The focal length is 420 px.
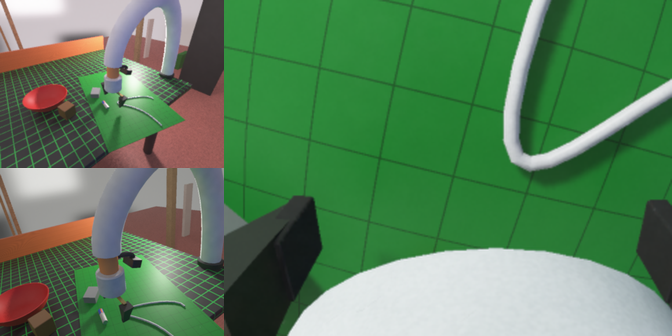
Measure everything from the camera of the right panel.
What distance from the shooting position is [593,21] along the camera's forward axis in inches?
4.65

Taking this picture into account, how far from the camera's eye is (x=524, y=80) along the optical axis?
0.123m

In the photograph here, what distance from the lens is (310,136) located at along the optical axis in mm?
140

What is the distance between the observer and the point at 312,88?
0.436ft

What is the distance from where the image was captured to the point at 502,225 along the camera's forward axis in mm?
147

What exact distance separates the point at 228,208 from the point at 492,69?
11.6 cm

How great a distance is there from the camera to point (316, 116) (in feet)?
0.448

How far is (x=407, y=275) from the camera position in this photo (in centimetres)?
5.0

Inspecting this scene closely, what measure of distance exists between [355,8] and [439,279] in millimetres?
101

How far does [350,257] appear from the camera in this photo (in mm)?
158

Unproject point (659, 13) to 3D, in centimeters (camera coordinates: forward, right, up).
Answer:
(11.5, 6.7, 4.9)

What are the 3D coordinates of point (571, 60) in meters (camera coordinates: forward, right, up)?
(0.124, 0.039, 0.033)

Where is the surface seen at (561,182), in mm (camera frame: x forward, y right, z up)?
(140, 39, -5)

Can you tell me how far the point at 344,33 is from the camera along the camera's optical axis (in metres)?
0.125
